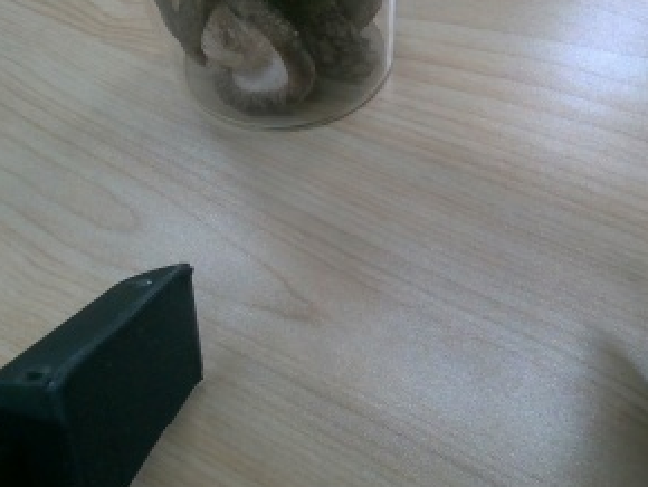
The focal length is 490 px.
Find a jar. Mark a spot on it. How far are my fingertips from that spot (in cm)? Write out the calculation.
Where the fingertips would meet: at (426, 275), depth ≈ 11.2 cm
Jar: at (278, 41), depth ≈ 11.3 cm
Forward = object depth - fingertip depth = 11.3 - 11.2 = 0.1 cm
Right of the fingertips ≈ -3.4 cm
Down from the fingertips ≈ -5.4 cm
Distance = √(forward² + right² + down²) = √(0.1² + (-3.4)² + (-5.4)²) = 6.4 cm
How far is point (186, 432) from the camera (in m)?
0.093
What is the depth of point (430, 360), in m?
0.101
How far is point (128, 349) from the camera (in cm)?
6.3
